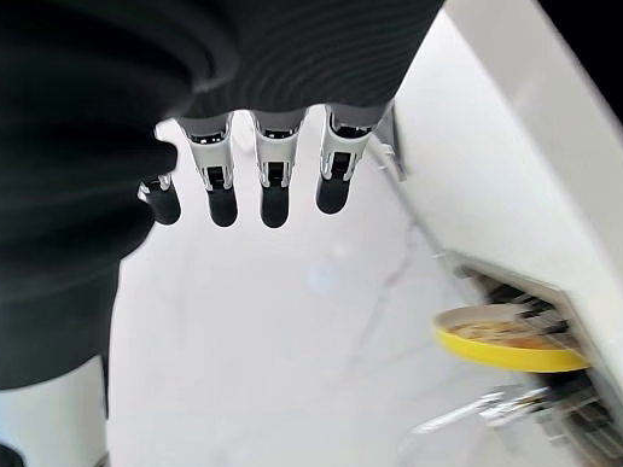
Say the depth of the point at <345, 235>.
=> 75.0cm
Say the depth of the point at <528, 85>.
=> 26.0cm
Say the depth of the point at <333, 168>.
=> 16.8cm
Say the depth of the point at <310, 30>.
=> 7.6cm
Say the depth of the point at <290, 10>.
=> 7.1cm
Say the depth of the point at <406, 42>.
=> 8.8cm
